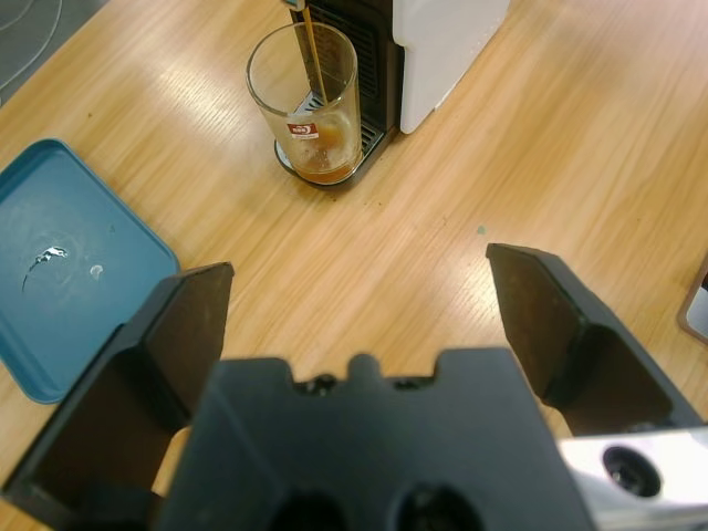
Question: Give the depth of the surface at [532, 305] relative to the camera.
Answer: Roughly 3.7in.

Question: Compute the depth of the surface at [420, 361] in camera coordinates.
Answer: Roughly 10.6in.

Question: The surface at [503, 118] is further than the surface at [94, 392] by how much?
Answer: Roughly 9.9in.

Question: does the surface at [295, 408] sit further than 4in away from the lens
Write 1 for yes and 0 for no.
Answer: 0

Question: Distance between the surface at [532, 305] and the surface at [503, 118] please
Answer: Roughly 11.4in.

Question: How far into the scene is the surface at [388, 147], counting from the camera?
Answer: Roughly 12.4in.

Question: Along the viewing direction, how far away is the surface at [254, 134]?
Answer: Roughly 12.9in.

